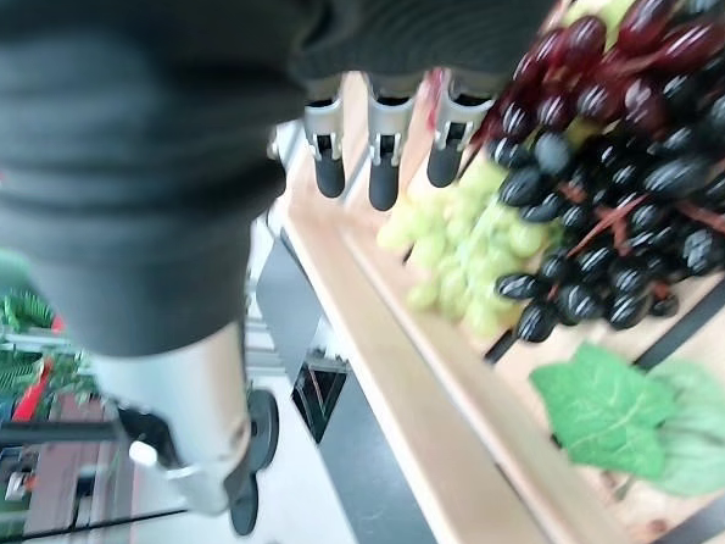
Quick one: depth of the spot at (556, 253)?

7.8 inches

The spot at (427, 449) and the spot at (458, 239): how much farther off is the second one?

3.1 inches

Is the spot at (678, 81) nearer than 12 inches to the camera or not?

Yes

